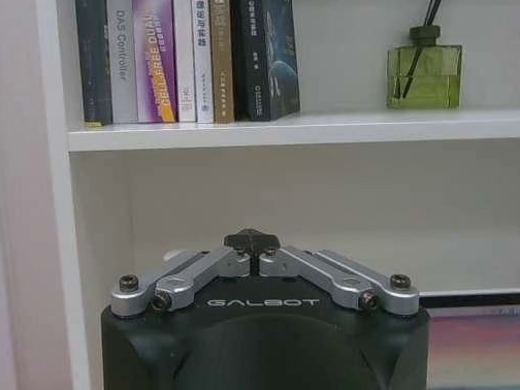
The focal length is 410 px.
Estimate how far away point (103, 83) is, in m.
0.441
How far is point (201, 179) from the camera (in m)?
0.637
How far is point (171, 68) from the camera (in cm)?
43.8
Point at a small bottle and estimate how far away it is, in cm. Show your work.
Location: (426, 85)
Edge pixels: (388, 67), (460, 67)
Size in the image = 460 - 388 = 72 px
Physical size ≈ 10.0 cm
Depth = focal length · physical size / size in the image = 410 · 10.0 / 72 = 56.9 cm
